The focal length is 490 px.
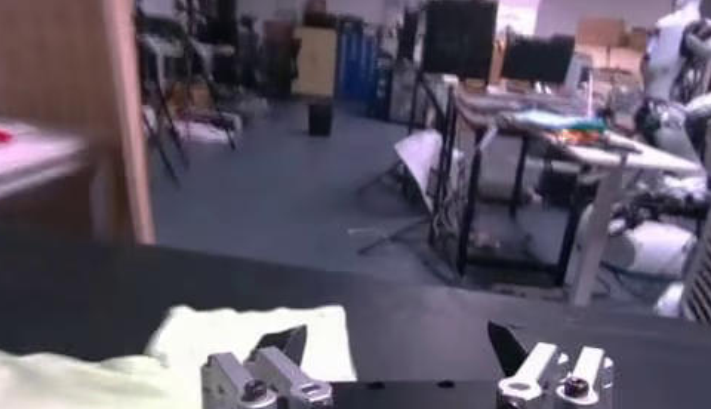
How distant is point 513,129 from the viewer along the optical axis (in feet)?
6.233

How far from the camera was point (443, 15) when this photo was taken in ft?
6.786

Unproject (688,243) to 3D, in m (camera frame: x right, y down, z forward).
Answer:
(1.689, 0.199, 2.384)

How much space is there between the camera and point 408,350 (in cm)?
44.0

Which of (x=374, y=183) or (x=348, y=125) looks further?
(x=348, y=125)

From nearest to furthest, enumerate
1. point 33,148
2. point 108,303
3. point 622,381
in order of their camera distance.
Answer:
point 622,381, point 108,303, point 33,148

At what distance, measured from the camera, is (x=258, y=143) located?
478.4cm

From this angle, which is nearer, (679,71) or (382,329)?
(382,329)

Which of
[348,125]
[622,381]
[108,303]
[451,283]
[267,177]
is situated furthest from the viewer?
[348,125]

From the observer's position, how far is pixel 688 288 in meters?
1.228

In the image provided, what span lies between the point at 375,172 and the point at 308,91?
12.642 ft

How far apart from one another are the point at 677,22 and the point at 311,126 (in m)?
3.803

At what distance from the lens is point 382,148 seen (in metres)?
5.010

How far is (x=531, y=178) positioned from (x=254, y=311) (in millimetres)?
3864

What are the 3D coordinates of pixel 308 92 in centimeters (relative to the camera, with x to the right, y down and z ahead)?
(-70.7, -170.3, 755.3)

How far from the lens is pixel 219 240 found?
8.436 ft

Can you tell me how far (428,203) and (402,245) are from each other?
597mm

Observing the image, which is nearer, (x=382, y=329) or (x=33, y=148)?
(x=382, y=329)

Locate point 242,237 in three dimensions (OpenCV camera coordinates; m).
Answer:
(-0.604, 0.180, 2.632)

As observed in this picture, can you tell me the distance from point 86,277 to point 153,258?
0.237 feet

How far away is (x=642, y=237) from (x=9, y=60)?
104.78 inches

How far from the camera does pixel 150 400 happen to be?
35.1cm

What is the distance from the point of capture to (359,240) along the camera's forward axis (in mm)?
2707
